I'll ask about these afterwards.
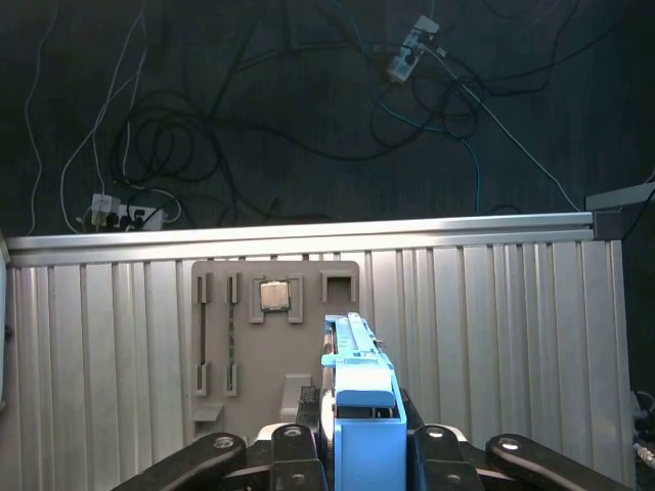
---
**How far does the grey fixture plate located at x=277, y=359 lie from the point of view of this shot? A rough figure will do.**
498mm

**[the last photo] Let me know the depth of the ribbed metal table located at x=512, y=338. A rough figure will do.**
517mm

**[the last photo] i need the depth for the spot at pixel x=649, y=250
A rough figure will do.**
1325mm

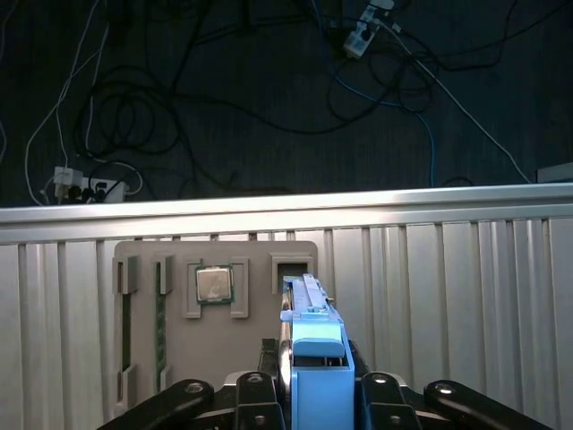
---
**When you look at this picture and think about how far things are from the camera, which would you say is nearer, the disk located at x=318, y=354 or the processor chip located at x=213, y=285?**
The disk

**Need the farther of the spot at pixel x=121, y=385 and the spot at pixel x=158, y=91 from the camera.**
The spot at pixel x=158, y=91

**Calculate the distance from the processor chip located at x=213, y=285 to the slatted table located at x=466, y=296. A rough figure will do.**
265mm

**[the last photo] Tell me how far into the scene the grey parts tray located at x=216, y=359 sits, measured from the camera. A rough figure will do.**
358mm

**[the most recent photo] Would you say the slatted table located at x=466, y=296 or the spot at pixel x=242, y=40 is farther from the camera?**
The spot at pixel x=242, y=40

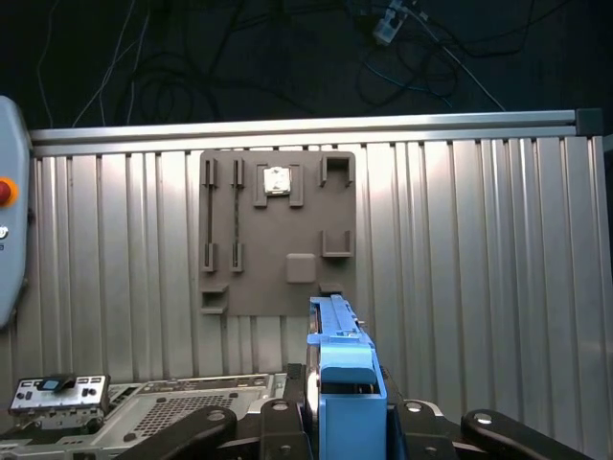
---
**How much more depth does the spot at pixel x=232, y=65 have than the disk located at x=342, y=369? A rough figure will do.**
1242mm

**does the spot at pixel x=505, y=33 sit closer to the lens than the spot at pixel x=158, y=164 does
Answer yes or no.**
No

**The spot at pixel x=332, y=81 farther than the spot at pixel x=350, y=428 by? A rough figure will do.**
1247mm

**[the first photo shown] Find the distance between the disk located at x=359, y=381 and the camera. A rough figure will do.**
123mm

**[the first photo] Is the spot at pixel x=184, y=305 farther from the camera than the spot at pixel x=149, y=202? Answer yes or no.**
No

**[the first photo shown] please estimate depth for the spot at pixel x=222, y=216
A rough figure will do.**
1336mm

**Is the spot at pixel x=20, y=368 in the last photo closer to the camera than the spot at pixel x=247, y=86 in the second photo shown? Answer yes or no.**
Yes

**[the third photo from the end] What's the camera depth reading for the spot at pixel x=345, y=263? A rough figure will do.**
503mm

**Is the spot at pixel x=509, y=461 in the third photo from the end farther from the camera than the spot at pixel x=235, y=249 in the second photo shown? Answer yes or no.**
No

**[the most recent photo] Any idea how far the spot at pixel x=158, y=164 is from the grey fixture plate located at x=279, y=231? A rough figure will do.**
188mm

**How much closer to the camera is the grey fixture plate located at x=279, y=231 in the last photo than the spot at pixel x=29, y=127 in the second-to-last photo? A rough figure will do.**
698mm

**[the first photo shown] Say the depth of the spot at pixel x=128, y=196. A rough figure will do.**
1335mm

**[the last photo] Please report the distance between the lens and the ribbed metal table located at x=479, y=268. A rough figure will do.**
512mm

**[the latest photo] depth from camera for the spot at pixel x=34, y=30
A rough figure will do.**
1359mm

